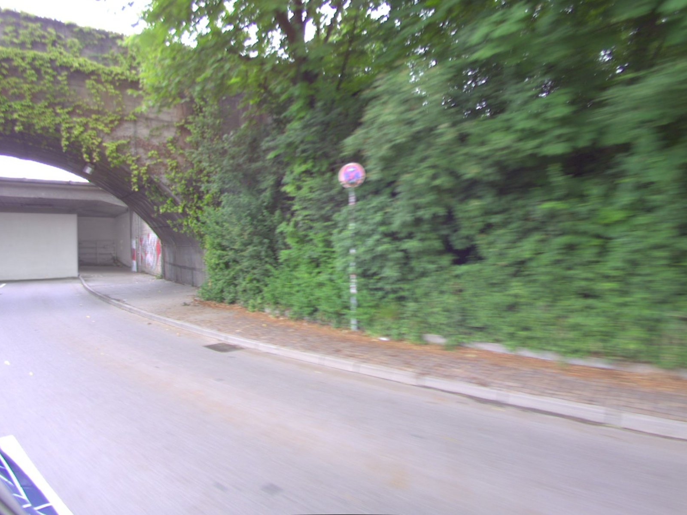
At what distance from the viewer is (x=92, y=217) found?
37.4 meters

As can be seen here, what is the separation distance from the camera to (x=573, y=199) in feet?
18.0

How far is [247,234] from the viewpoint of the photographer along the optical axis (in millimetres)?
10664

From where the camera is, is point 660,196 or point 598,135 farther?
point 598,135

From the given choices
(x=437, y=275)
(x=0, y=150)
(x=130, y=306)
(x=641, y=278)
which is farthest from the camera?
(x=0, y=150)

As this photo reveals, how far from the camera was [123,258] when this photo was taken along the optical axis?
114 ft

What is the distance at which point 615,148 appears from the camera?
5.88 meters

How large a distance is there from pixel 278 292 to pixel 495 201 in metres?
5.60

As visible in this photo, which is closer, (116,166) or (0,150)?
(116,166)

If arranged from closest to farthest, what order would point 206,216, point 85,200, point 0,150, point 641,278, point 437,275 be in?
point 641,278
point 437,275
point 206,216
point 0,150
point 85,200

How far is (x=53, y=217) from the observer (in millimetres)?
36244

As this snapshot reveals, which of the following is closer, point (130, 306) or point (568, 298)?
point (568, 298)

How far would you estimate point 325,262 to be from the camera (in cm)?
883

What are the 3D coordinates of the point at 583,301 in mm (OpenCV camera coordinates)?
(2955, 519, 5244)

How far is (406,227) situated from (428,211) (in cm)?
64

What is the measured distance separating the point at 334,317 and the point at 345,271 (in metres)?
0.89

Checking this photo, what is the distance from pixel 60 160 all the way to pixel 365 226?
15.2 meters

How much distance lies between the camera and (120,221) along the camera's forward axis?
35.4 m

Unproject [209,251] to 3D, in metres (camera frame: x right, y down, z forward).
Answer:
(-4.66, -0.21, 14.90)

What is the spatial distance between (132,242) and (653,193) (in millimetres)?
31834

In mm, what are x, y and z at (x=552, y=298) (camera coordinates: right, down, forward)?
(2751, 519, 5602)

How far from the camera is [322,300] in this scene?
28.5 feet

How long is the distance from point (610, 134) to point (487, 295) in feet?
8.28
